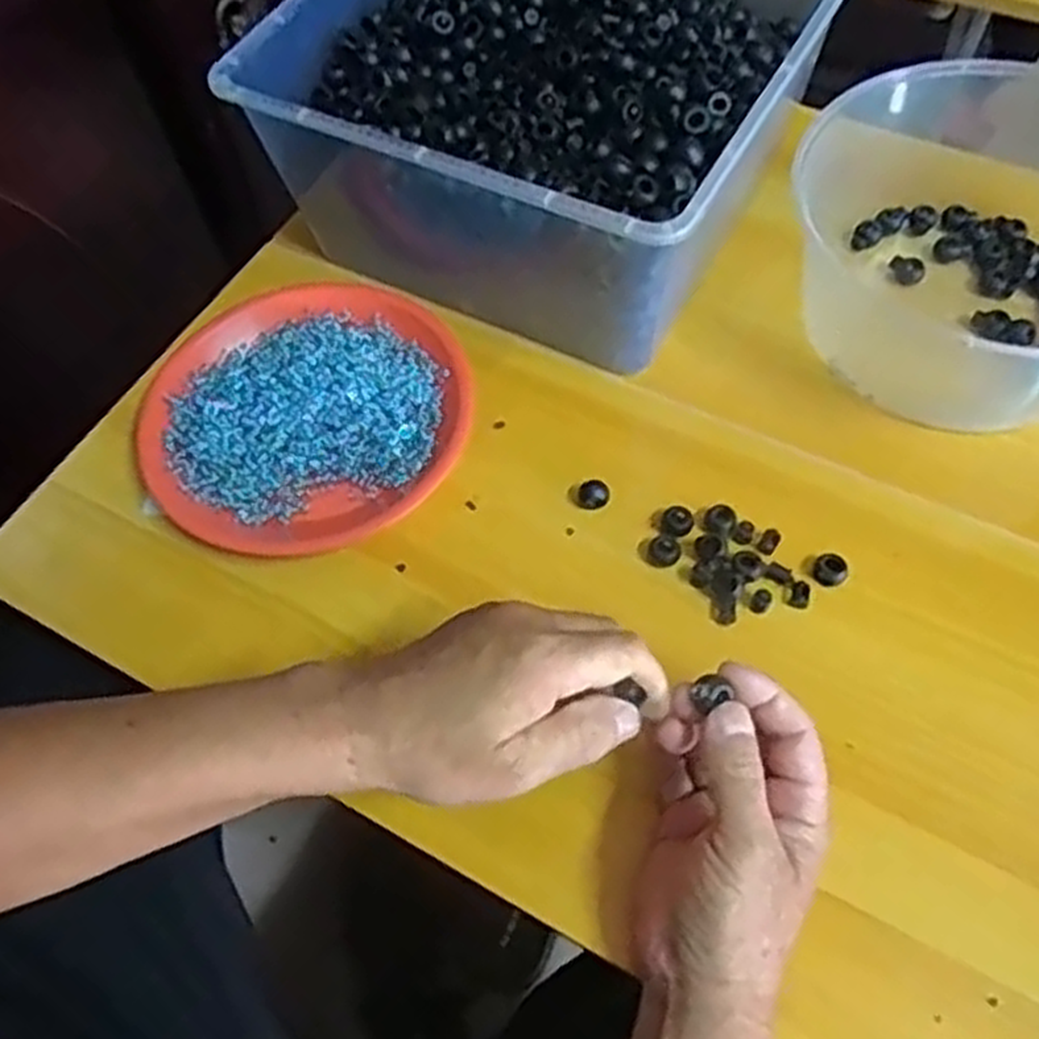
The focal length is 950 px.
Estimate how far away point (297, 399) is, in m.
0.550
